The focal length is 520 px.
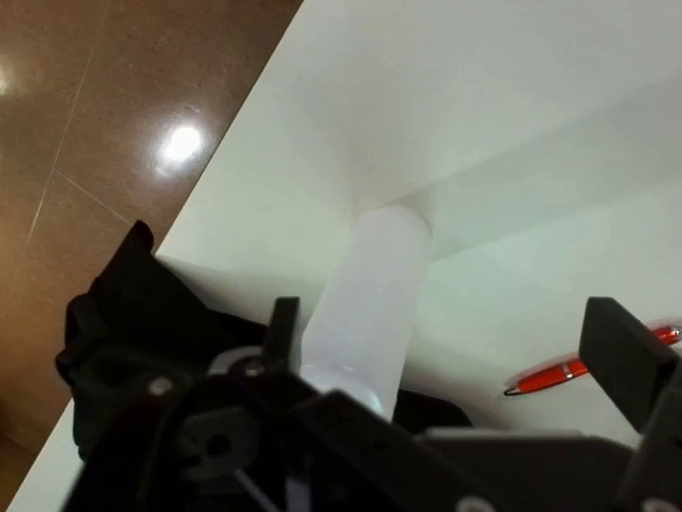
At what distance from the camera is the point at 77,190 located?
145.5cm

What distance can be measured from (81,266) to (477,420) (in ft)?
4.902

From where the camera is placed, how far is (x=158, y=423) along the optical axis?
96 millimetres

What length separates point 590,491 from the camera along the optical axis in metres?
0.083

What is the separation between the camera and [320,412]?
0.093 meters

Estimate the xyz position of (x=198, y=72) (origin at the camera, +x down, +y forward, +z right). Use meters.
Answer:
(-0.411, 1.169, -0.319)

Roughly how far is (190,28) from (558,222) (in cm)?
102.5

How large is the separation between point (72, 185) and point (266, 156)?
1295 millimetres

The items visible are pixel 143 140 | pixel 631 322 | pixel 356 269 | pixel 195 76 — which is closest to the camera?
pixel 631 322

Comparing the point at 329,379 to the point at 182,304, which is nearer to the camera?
the point at 329,379

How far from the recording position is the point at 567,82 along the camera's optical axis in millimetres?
281

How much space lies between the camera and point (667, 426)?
0.089 meters

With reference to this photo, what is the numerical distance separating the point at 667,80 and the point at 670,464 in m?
0.253

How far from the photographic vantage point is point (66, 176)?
1436 millimetres

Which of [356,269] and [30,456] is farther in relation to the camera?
[30,456]

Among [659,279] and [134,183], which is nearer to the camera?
[659,279]

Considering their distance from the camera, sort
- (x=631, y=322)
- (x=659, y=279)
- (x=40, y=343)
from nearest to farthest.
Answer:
(x=631, y=322)
(x=659, y=279)
(x=40, y=343)

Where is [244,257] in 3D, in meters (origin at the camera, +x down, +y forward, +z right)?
(0.001, 0.419, -0.077)

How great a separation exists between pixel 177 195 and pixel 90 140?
0.847 ft

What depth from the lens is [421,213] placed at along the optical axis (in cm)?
35.1

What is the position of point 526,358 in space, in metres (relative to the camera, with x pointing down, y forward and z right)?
(0.077, 0.391, 0.139)

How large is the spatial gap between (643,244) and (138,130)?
1.235 metres

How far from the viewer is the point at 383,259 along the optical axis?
0.305 m
